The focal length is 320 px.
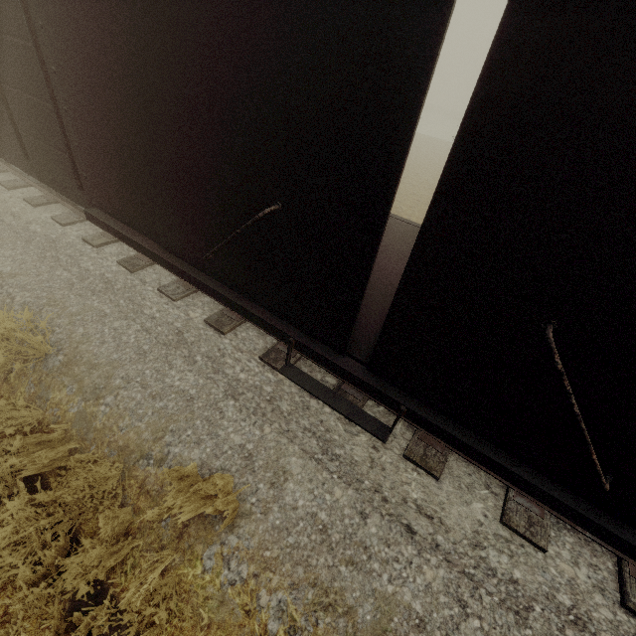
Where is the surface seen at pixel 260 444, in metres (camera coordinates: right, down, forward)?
(-0.62, 1.38, 3.45)

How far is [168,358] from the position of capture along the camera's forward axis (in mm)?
4137

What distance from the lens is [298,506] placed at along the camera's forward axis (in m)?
3.04

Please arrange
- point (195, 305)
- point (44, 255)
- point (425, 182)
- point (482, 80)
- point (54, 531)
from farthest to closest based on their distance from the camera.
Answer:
point (425, 182), point (44, 255), point (195, 305), point (54, 531), point (482, 80)

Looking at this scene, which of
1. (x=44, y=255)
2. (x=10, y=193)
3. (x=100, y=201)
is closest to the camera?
(x=100, y=201)

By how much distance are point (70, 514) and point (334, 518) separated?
240 cm

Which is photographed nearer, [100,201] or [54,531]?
[54,531]

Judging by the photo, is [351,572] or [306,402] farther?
[306,402]

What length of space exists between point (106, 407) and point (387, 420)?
321cm

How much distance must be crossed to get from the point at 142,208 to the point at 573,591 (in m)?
5.45

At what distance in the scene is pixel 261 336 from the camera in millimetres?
4484

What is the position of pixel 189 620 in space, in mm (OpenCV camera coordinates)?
(-1043, 2453, 2578)

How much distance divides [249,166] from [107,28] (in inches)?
64.9

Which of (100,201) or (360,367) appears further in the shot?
(100,201)

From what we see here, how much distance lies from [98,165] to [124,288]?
191 centimetres

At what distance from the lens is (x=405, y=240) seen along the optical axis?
4.72 metres

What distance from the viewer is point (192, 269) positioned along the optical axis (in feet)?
10.8

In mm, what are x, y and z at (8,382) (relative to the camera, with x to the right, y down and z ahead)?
(-3875, 802, 3980)

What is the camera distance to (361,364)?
107 inches

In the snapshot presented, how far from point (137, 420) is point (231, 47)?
3.50 m

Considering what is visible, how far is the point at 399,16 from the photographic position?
144 cm

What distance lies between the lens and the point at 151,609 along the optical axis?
8.10 ft

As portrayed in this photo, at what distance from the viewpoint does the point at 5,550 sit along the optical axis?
9.48 ft
